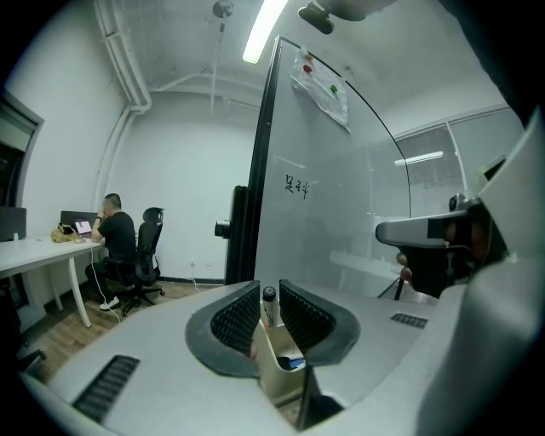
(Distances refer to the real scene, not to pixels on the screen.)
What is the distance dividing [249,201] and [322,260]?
176 millimetres

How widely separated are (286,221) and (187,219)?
1.90m

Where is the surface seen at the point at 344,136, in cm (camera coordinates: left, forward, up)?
(-18.4, 27.1, 20.9)

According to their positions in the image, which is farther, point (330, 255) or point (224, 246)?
point (224, 246)

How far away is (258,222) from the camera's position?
6.76 inches

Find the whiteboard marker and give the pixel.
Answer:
(269,309)

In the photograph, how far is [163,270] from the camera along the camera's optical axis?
1.44 meters

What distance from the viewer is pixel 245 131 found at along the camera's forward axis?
2050 mm

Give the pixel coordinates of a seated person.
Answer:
(115, 235)

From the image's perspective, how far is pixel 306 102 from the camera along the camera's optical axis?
215 millimetres

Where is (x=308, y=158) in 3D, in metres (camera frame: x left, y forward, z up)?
(-0.065, 0.214, 0.107)

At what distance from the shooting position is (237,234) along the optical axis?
5.92 inches

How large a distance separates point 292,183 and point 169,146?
89.94 inches

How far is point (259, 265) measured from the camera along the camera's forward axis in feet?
0.57

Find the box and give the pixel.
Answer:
(275,362)

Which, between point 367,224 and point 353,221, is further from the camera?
point 367,224

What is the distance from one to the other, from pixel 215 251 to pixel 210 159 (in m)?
1.42

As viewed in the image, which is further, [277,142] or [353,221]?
[353,221]

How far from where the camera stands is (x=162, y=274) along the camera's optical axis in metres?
1.42

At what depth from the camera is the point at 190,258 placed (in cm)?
163.7
